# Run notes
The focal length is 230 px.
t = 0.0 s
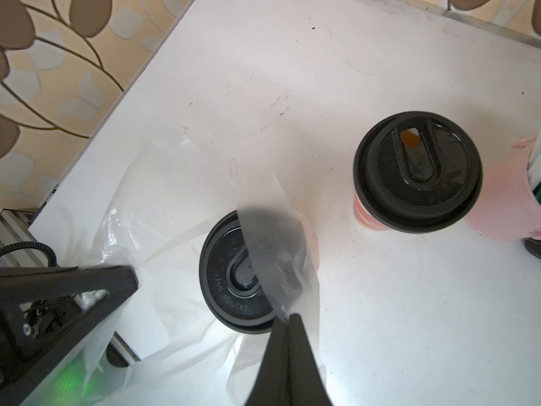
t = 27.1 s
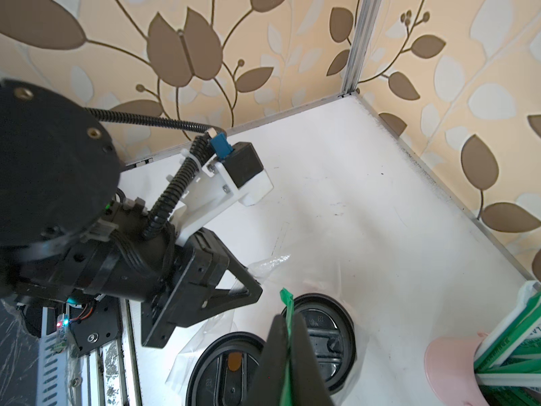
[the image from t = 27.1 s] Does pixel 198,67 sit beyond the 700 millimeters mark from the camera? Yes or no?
No

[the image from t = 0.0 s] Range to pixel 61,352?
142 millimeters

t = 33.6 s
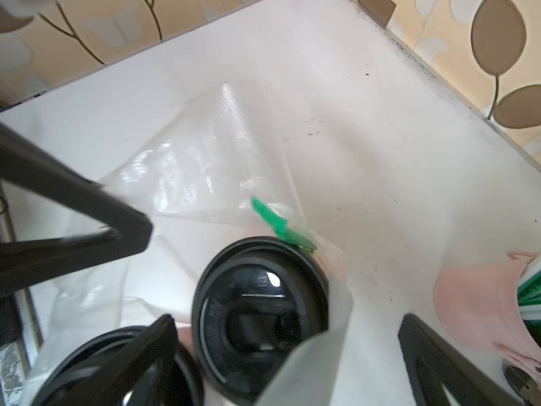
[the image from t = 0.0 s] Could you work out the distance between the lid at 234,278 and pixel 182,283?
229 millimeters

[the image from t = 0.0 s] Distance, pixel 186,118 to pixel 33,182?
363 millimeters

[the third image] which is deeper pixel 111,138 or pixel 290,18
Pixel 290,18

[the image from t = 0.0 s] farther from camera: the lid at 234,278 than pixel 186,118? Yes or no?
No

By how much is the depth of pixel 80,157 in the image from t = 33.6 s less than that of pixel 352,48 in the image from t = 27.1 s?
283 millimeters

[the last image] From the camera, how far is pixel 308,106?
390 millimeters

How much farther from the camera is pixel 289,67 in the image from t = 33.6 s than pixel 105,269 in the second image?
265 millimeters

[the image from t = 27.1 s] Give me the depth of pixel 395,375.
360 millimeters

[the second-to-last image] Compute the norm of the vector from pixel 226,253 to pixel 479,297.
501 millimeters

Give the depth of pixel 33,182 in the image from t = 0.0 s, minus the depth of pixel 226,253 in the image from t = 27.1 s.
313 millimeters

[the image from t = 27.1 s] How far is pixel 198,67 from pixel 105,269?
510 millimeters

